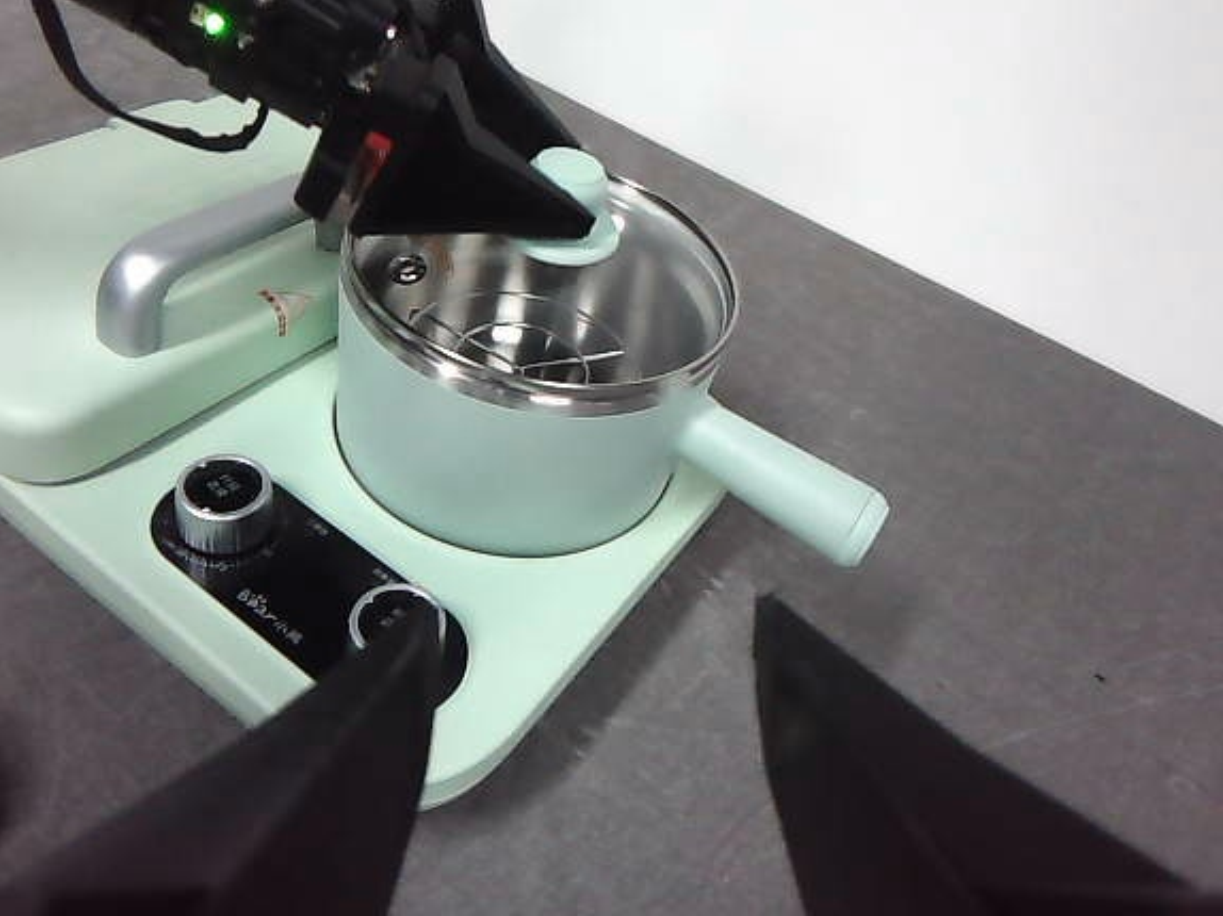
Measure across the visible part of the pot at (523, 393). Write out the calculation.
Real size ≈ 15.6 cm
Edge pixels: (610, 538), (619, 180)
Size in the image = √((619 - 610)² + (538 - 180)²) = 358 px
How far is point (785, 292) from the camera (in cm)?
67.0
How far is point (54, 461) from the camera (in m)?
0.351
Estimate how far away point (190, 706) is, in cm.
36.6
